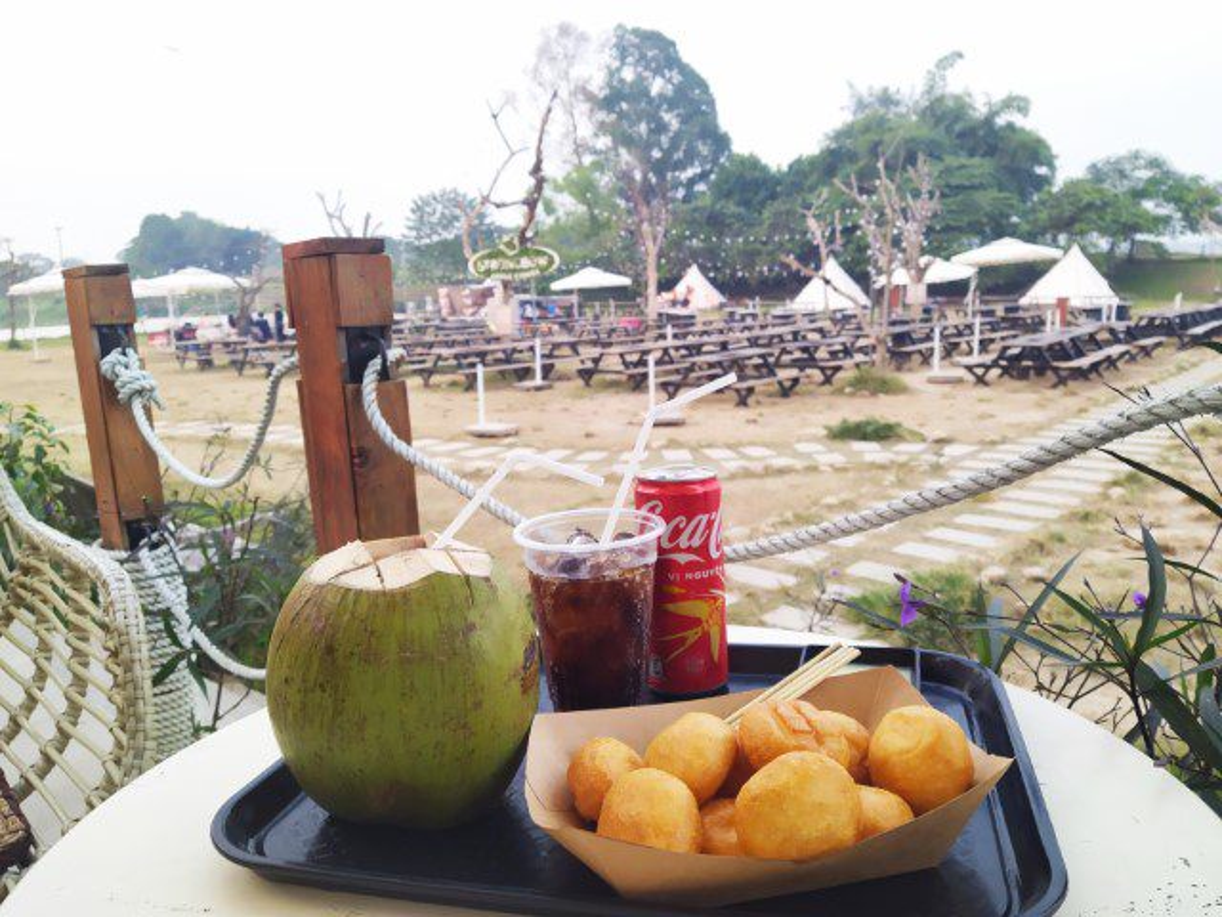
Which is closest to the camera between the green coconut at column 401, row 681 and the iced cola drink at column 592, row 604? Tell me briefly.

the green coconut

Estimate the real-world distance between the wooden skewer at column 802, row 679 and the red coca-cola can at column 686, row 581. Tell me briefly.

109 millimeters or so.

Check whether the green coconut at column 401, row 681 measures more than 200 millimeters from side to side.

no

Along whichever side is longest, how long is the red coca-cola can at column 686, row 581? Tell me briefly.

Estimated 146 millimeters.

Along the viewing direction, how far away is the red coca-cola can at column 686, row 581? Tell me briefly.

Around 759 millimeters.

